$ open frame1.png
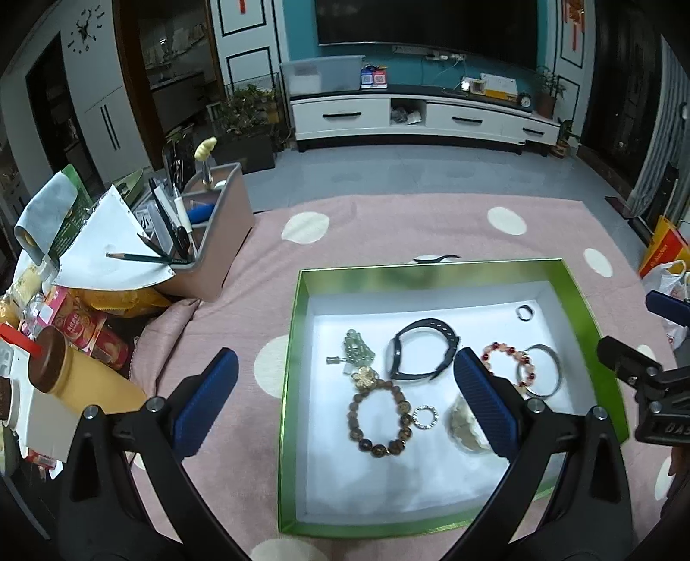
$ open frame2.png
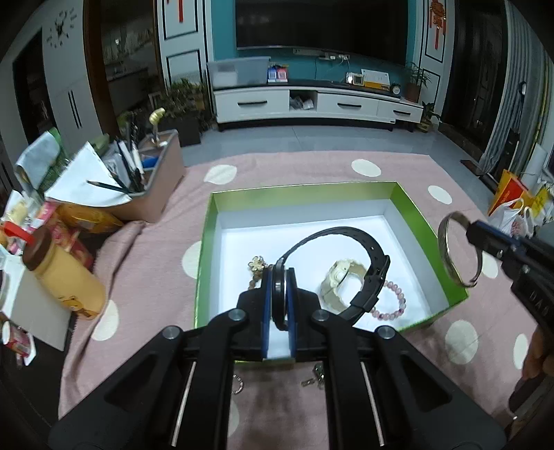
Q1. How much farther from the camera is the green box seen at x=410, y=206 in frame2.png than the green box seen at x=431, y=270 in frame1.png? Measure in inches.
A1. 1.5

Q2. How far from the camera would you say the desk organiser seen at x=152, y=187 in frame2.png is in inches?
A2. 12.1

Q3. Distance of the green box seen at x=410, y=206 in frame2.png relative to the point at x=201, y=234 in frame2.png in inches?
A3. 12.4

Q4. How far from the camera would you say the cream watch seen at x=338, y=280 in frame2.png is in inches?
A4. 8.5

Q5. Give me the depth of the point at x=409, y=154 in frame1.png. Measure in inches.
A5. 59.9

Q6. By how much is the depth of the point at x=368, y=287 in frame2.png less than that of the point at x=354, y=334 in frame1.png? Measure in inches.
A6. 5.3

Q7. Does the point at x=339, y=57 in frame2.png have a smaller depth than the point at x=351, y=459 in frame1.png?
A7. no

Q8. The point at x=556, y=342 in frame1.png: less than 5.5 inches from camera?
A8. no

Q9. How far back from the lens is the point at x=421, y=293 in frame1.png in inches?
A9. 9.7

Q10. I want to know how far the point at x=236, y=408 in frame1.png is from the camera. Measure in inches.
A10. 8.4

